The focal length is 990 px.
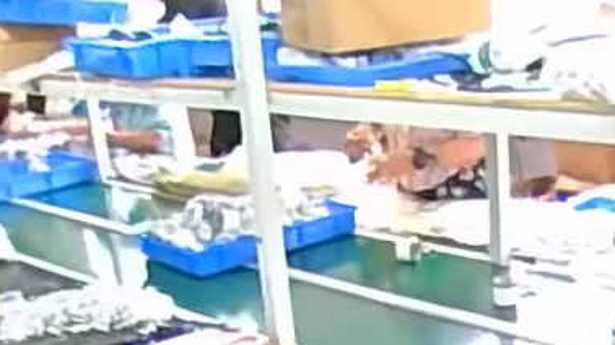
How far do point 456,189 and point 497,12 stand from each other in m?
0.949

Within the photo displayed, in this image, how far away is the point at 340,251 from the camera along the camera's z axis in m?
2.866

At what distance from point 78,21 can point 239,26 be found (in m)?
1.008

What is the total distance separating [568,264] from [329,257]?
0.778 meters

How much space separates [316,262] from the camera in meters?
2.839

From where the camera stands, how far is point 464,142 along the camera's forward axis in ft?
9.397

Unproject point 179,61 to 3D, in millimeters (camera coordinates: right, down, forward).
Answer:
(-274, -239, 2217)

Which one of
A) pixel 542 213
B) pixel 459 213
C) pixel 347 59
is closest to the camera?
pixel 347 59

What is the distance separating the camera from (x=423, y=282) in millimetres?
2534

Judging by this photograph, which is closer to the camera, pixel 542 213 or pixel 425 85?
pixel 425 85

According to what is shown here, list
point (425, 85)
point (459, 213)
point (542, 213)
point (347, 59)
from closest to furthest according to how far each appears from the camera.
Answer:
point (425, 85), point (347, 59), point (542, 213), point (459, 213)

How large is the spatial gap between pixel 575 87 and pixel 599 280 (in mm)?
1118

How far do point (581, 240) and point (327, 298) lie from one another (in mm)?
752

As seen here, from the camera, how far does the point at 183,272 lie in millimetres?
2614

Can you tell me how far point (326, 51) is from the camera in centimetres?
186.2

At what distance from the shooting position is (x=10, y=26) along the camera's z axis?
283.4 cm

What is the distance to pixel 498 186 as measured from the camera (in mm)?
2325

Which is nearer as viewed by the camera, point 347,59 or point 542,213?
point 347,59

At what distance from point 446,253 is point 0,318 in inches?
42.24

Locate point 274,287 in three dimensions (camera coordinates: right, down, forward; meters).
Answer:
(-0.066, 0.227, 1.964)

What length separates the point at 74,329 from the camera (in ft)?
7.494

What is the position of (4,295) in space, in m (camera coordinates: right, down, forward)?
(-0.722, 0.296, 2.428)
